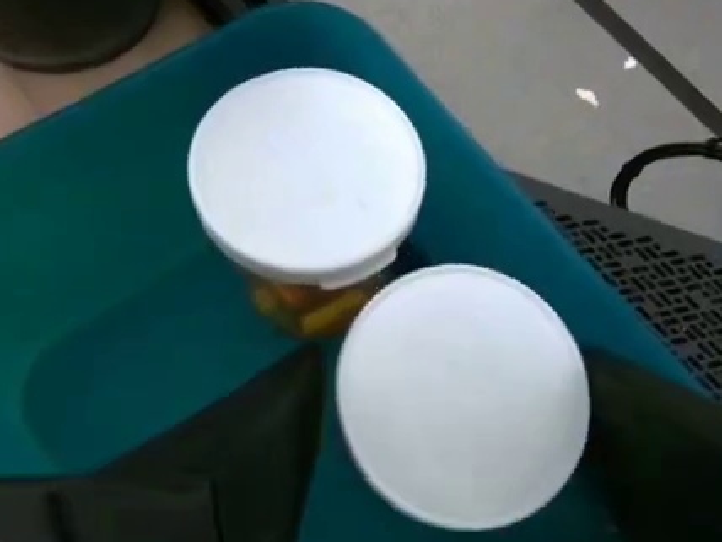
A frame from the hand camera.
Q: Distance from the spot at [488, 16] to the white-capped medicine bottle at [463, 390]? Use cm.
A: 142.4
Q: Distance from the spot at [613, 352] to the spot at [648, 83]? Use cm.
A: 143.5
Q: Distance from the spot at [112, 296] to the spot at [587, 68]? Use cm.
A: 138.3
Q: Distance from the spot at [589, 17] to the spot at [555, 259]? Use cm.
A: 149.7
